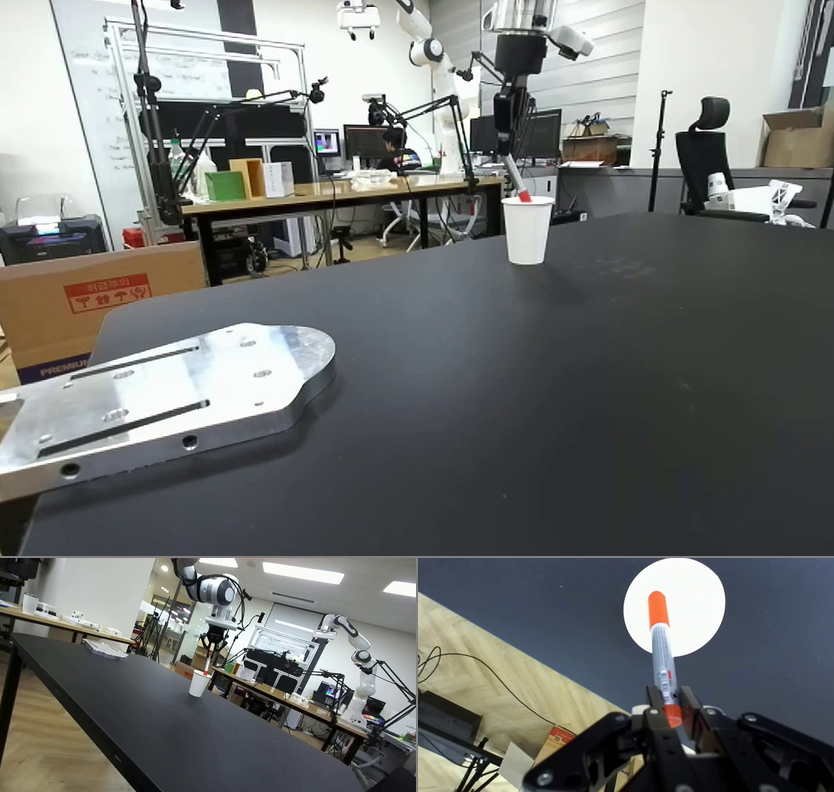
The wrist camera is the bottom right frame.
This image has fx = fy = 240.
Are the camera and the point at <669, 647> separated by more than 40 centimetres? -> no
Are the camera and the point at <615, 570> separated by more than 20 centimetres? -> yes
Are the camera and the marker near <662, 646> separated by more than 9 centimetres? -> yes
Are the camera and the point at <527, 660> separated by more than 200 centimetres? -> no
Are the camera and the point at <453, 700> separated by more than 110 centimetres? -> yes
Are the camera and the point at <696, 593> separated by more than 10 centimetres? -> yes
